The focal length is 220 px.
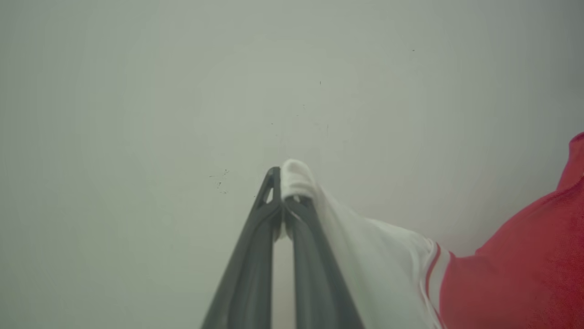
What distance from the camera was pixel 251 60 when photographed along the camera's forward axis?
0.364 meters

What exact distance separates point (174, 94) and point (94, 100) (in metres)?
0.135

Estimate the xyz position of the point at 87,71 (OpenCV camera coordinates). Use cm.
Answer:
(-34.0, -14.3, 35.2)

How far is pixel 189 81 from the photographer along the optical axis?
0.359 m

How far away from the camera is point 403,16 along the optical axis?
35.5 centimetres

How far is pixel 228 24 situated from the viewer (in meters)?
0.359

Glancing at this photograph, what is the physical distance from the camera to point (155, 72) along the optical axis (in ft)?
1.169

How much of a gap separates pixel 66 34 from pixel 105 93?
125mm

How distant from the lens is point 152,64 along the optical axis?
14.02 inches

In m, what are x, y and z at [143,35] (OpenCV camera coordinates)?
(-0.242, -0.200, 0.352)

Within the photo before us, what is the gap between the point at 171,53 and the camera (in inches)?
14.03

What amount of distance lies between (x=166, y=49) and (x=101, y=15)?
0.413 feet

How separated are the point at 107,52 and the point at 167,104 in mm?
135

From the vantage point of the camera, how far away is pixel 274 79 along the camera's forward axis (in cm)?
36.7

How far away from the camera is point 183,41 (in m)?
0.356

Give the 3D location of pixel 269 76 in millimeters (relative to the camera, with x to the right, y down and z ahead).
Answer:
(-37, -134, 366)

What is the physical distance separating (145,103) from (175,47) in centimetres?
10.4

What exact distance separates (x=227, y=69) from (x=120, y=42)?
0.183m
